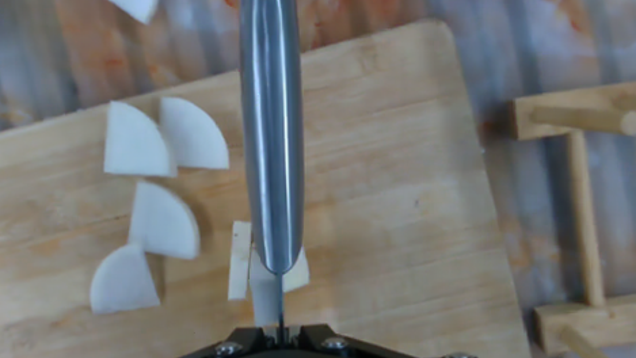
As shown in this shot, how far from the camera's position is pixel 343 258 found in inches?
12.59

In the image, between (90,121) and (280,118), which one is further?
(90,121)

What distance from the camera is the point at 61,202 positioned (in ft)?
1.036

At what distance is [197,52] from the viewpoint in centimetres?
32.7

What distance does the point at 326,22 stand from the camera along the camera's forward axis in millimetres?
326

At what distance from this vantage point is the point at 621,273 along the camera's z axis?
34.0 centimetres

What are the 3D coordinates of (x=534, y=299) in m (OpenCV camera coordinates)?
(0.117, 0.065, 0.340)

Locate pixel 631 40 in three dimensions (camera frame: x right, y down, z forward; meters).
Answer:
(0.163, -0.073, 0.329)

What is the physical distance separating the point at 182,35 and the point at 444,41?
13.7 centimetres

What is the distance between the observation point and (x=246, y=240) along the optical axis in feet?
1.001

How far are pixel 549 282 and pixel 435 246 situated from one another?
7.0 centimetres

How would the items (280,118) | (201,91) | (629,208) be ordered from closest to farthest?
1. (280,118)
2. (201,91)
3. (629,208)

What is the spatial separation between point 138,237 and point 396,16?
0.584 ft

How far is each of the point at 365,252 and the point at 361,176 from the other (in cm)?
4.0

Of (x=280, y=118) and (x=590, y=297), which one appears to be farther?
(x=590, y=297)

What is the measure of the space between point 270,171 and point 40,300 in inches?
8.60

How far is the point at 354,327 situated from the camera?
1.060ft

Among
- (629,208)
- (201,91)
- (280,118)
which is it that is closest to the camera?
(280,118)

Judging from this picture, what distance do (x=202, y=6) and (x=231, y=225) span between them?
4.66 inches

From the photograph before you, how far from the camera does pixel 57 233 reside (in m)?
0.317

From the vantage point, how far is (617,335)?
32.7cm

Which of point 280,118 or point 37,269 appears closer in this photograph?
point 280,118

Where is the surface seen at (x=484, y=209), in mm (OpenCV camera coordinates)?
(85, 16, 318)
